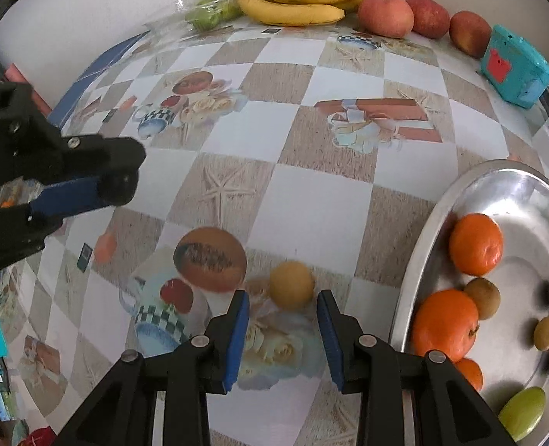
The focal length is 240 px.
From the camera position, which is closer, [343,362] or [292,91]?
[343,362]

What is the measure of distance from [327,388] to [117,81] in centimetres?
47.4

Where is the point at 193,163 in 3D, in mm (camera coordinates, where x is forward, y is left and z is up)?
(177, 64, 47)

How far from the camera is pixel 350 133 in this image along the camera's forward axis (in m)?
0.16

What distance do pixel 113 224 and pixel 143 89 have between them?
7.82 inches

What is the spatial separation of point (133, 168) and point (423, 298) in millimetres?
157

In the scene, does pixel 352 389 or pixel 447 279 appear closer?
pixel 352 389

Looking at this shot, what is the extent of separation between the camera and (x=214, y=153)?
17.7 cm

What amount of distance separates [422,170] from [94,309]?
279 millimetres

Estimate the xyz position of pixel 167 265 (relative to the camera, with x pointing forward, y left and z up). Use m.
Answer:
(0.150, 0.074, -0.028)

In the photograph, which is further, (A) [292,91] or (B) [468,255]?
(A) [292,91]

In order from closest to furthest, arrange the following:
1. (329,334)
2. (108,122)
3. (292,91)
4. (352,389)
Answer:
1. (352,389)
2. (329,334)
3. (292,91)
4. (108,122)

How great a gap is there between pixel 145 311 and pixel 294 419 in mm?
120

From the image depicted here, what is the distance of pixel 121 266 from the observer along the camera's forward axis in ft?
0.51

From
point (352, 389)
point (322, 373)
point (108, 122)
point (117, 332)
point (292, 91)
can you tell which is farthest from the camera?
point (108, 122)

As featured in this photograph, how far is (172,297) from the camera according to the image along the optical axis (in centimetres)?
14.1

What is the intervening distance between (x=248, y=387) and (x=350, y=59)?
293mm

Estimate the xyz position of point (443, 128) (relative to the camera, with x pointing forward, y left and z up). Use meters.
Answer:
(0.150, -0.139, 0.082)

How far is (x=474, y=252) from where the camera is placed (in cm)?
9.3

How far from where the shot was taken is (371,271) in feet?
0.41

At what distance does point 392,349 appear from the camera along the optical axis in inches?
2.60

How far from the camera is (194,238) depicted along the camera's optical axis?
15.4 centimetres

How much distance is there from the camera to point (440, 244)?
10.9 centimetres
